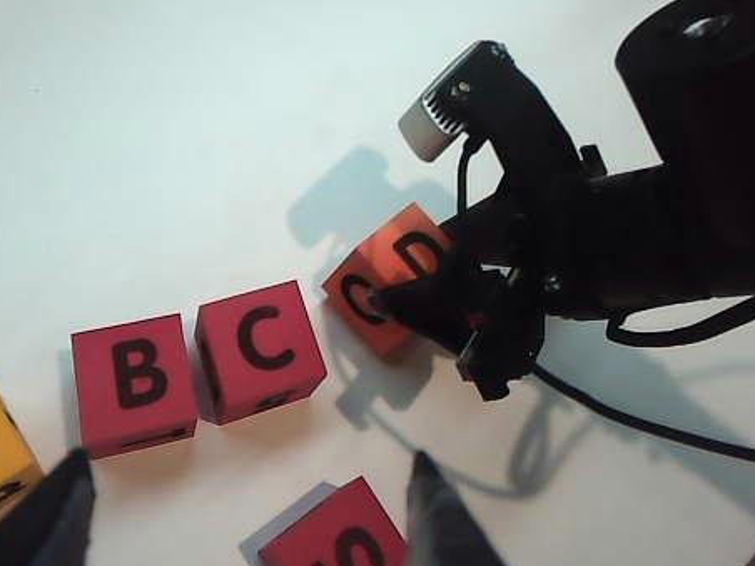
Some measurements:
1. With pixel rows counted downward from the top edge, which has the smaller row number, the orange-red block at pixel (403, 249) or the pink cube at pixel (132, 366)?
the orange-red block
2. If the pink cube at pixel (132, 366) tows the orange-red block at pixel (403, 249) behind it, which way is the pair heading in the image, right or left?
left
3. Looking at a transparency of this image from its reverse side, is the pink cube at pixel (132, 366) to the right or left?
right
4. A scan reads the image's pixels row by row starting from the top. Which does it reach first, the pink cube at pixel (132, 366) or the orange-red block at pixel (403, 249)?
the orange-red block
